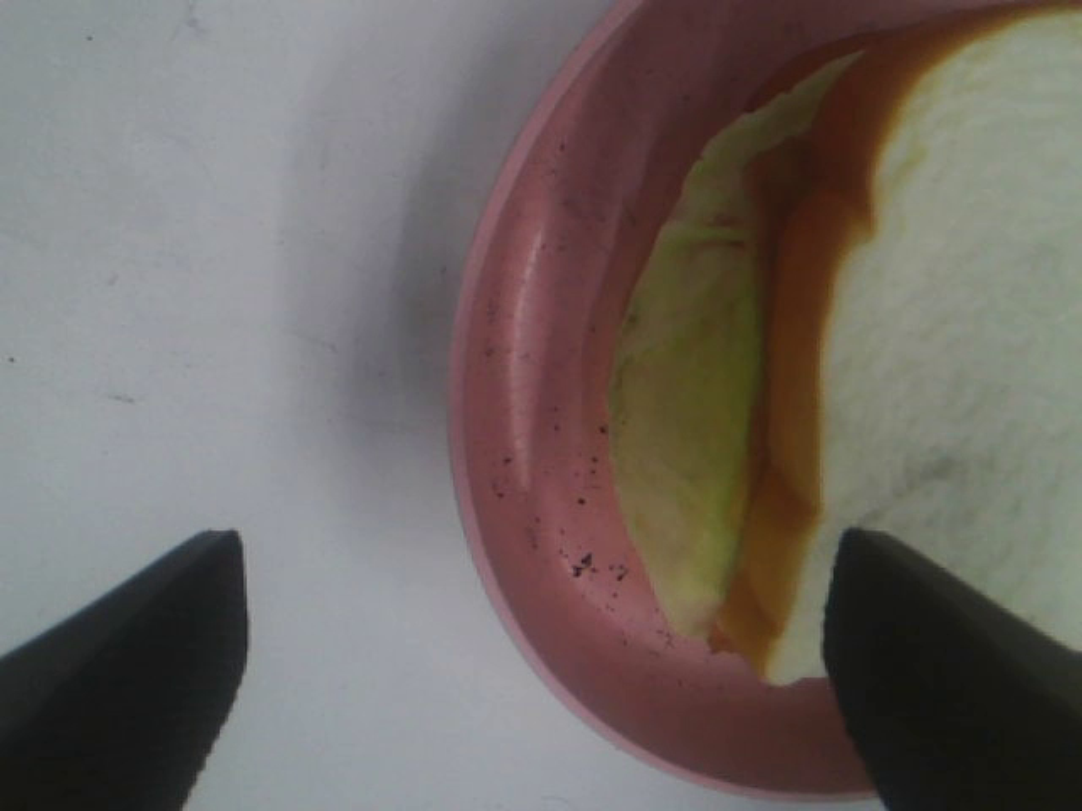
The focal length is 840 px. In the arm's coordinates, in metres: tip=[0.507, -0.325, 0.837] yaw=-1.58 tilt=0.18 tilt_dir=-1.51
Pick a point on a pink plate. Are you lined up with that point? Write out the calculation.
Pink plate: pixel (516, 440)
Spot straight below the gripper: (479, 408)
Error right in the picture ≈ 0.009 m
Error up in the picture ≈ -0.012 m
Picture right, in the arm's axes = (cos(yaw), sin(yaw)) = (cos(-1.58), sin(-1.58)) = (-0.009, -1.000)
Picture up, in the arm's axes = (-sin(yaw), cos(yaw)) = (1.000, -0.009)
Move = error right * picture right + error up * picture up = 0.009 * (-0.009, -1.000) + (-0.012) * (1.000, -0.009) = (-0.012, -0.009) m
Target = tip + move = (0.507, -0.325) + (-0.012, -0.009) = (0.495, -0.334) m
Distance to move = sqrt((-0.012)^2 + (-0.009)^2) = 0.015 m
Lined up (within 0.02 m)? 0.015 < 0.02, so yes
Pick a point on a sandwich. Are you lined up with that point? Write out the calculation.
Sandwich: pixel (964, 338)
Spot straight below the gripper: (479, 408)
Error right in the picture ≈ 0.089 m
Error up in the picture ≈ 0.023 m
Picture right, in the arm's axes = (cos(yaw), sin(yaw)) = (cos(-1.58), sin(-1.58)) = (-0.009, -1.000)
Picture up, in the arm's axes = (-sin(yaw), cos(yaw)) = (1.000, -0.009)
Move = error right * picture right + error up * picture up = 0.089 * (-0.009, -1.000) + 0.023 * (1.000, -0.009) = (0.022, -0.089) m
Target = tip + move = (0.507, -0.325) + (0.022, -0.089) = (0.529, -0.414) m
Distance to move = sqrt(0.022^2 + (-0.089)^2) = 0.092 m
Lined up (within 0.02 m)? 0.092 >= 0.02, so no
